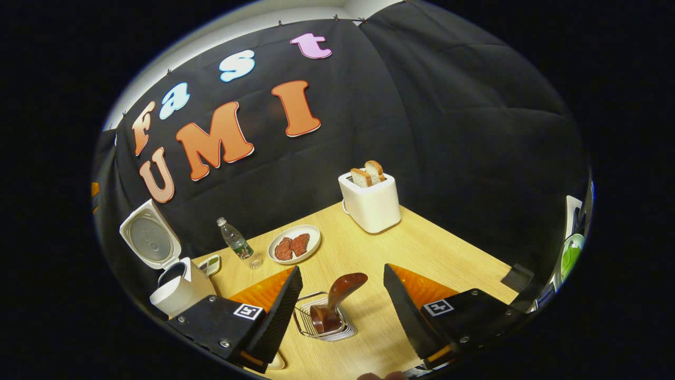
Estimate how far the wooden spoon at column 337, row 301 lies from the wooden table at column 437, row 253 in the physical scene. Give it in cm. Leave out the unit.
30.1

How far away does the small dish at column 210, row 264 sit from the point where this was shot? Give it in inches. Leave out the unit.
20.8

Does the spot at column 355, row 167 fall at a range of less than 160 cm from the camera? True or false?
true

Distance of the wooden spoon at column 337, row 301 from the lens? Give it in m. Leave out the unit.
0.157

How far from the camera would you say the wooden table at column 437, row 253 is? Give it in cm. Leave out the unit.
33.4

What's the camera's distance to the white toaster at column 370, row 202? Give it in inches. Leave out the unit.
17.0

